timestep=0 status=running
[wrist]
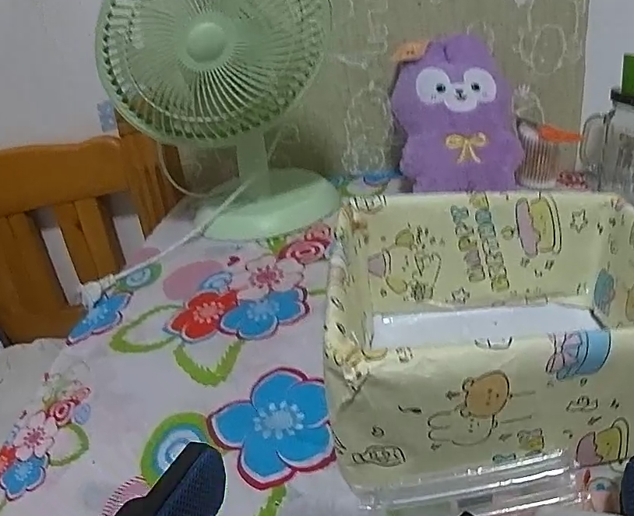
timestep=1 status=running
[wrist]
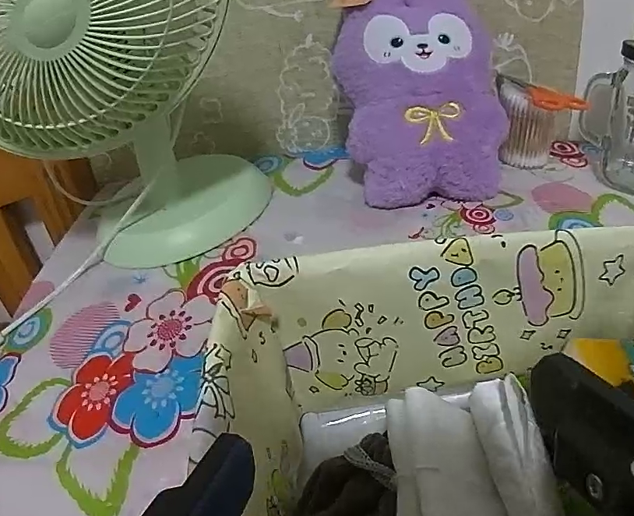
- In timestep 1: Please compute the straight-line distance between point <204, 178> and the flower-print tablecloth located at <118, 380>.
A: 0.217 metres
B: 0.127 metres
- A
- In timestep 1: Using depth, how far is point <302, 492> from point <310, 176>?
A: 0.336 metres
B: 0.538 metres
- A
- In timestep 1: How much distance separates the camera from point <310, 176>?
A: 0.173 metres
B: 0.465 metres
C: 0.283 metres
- B
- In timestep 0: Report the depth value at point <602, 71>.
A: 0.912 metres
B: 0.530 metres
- B
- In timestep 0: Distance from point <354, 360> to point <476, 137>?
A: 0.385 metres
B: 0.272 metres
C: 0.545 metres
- A
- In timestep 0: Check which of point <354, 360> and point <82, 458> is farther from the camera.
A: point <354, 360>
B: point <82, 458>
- B
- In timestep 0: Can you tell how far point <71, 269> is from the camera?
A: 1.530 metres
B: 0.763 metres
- B
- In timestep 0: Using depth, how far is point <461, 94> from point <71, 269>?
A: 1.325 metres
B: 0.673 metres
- B
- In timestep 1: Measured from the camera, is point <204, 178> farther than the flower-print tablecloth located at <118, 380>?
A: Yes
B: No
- A
